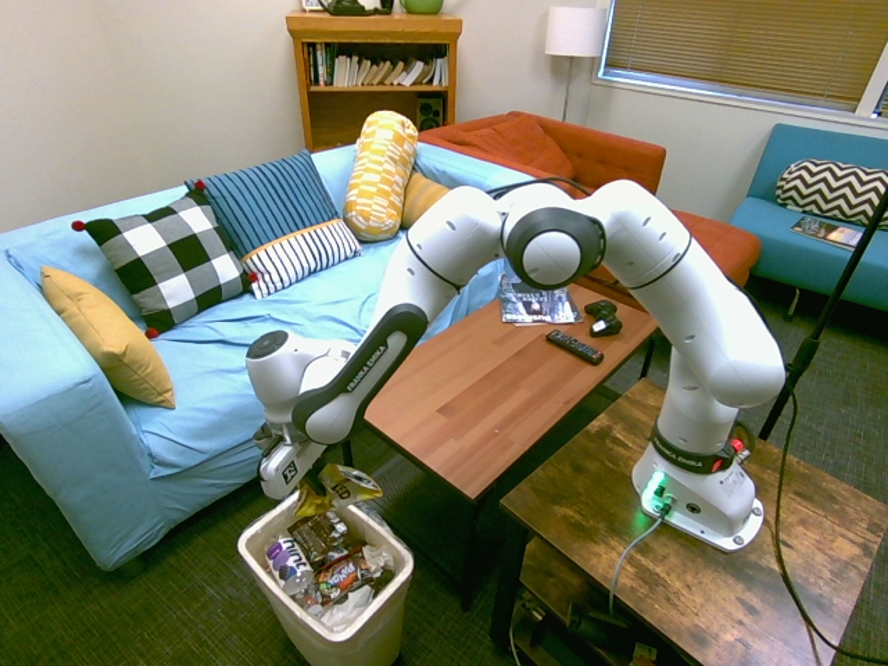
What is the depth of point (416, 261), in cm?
73.9
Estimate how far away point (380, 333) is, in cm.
73.7
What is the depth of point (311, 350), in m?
0.84
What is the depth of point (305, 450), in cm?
93.6
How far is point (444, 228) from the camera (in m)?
0.72
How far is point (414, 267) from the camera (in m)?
0.74
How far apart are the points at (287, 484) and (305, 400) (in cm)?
21.4
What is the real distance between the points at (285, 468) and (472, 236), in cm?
49.0
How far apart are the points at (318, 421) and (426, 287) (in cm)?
24.0
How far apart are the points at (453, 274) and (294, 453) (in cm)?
41.6
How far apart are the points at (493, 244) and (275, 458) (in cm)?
48.4
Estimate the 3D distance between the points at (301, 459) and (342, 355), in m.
0.21
